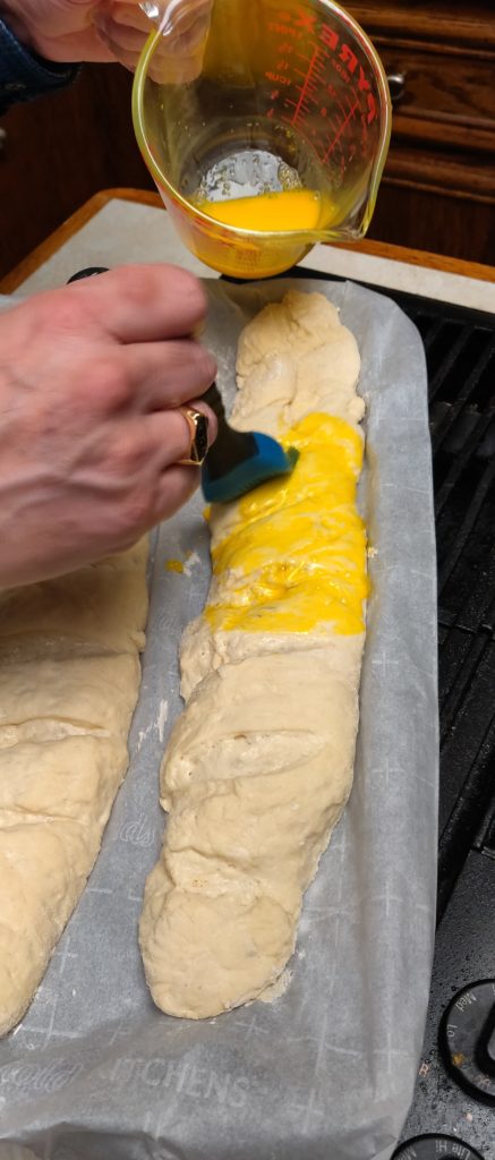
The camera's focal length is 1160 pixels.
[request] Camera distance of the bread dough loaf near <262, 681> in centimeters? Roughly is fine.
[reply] About 45 cm.
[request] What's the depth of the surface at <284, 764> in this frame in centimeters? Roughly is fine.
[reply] About 43 cm.
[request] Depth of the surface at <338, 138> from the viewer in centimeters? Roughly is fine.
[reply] About 49 cm.
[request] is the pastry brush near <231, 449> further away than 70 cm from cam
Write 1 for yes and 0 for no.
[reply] 0
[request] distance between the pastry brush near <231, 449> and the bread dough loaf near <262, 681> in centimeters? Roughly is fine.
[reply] About 11 cm.
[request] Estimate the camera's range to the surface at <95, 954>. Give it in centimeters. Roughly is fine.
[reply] About 43 cm.
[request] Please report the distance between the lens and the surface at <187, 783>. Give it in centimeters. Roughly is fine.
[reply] About 45 cm.
